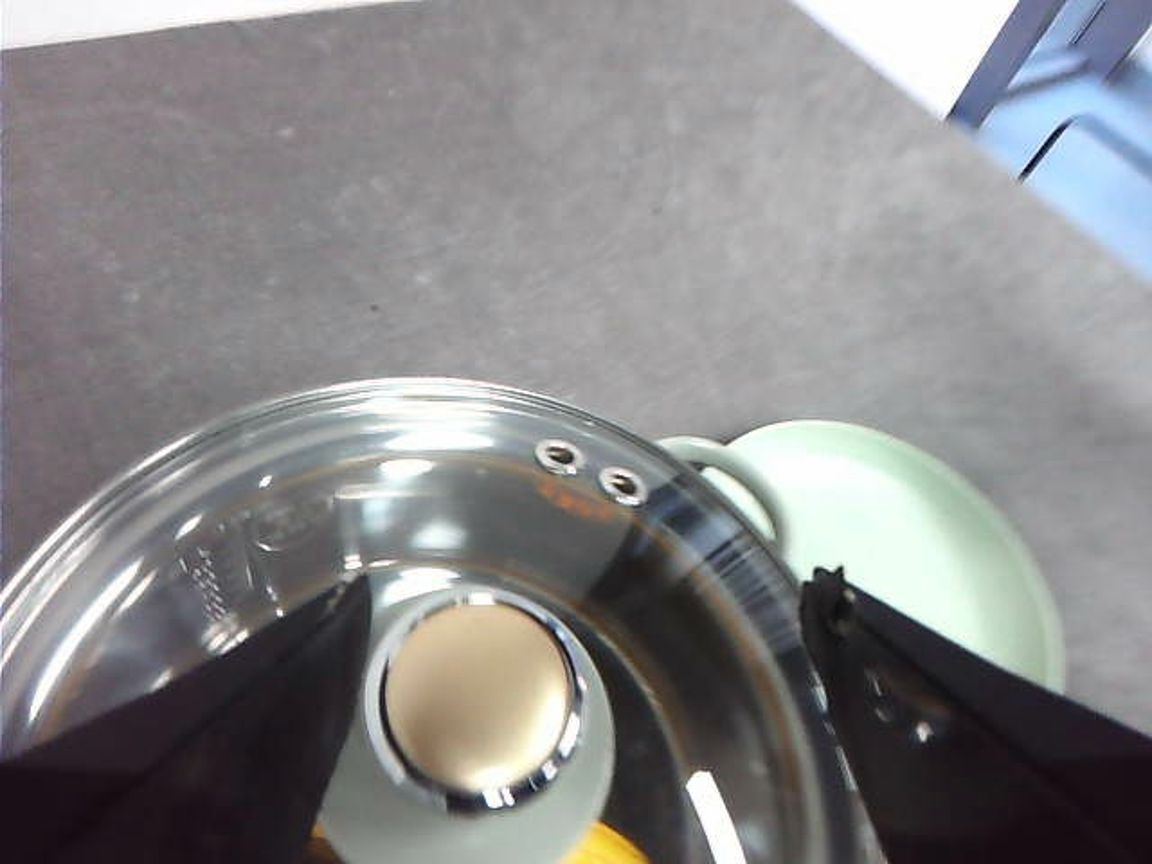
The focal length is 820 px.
Ignore everything else; how wide is the round pale-green knob near (477,699) (cm)?
roughly 4.0 centimeters

